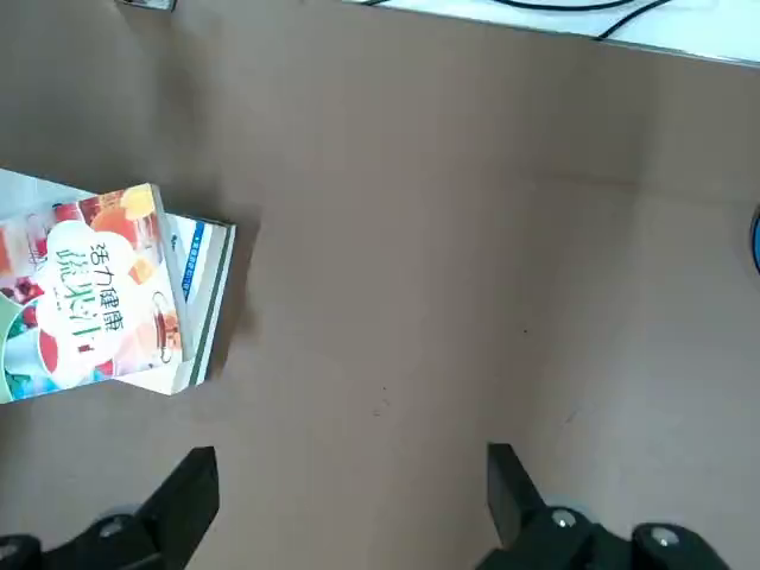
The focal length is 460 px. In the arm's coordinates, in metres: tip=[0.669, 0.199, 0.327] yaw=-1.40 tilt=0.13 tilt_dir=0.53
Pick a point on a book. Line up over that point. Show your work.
Book: at (202, 244)
Where the gripper would land: (388, 342)
Offset right in the image ≈ -0.175 m
Offset up in the image ≈ 0.098 m
Image right, in the arm's axes = (cos(yaw), sin(yaw)) = (cos(-1.40), sin(-1.40)) = (0.170, -0.985)
Image up, in the arm's axes = (-sin(yaw), cos(yaw)) = (0.985, 0.170)
Move = offset right × image right + offset up × image up = -0.175 × (0.170, -0.985) + 0.098 × (0.985, 0.170) = (0.067, 0.189) m
New position = tip + move = (0.669, 0.199) + (0.067, 0.189) = (0.736, 0.388) m
Distance to move = √(0.067² + 0.189²) = 0.201 m
Lined up before the move (within 0.02 m)? 0.201 ≥ 0.02, so no
